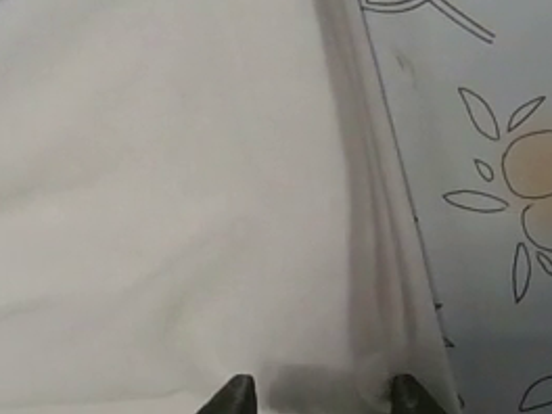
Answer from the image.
**Hey, which is nearer the camera, the surface at (318,327) or the surface at (101,172)?**
the surface at (318,327)

**distance from the surface at (101,172) to the surface at (473,406)?**
around 9 centimeters

**What's the as-the-crow-flies distance from the surface at (318,327) to the surface at (279,42)?**
around 5 centimeters

**Work out how far the surface at (226,53) is from the camera's viewpoint.**
around 16 centimeters

**Tell me if the surface at (429,341) is nearer to the camera than 7 centimeters.**
no

**How much is the distance from the surface at (519,157) to the surface at (429,341)?**
around 4 centimeters

**How far into the scene is the surface at (519,157), counting from the camera?**
around 13 centimeters

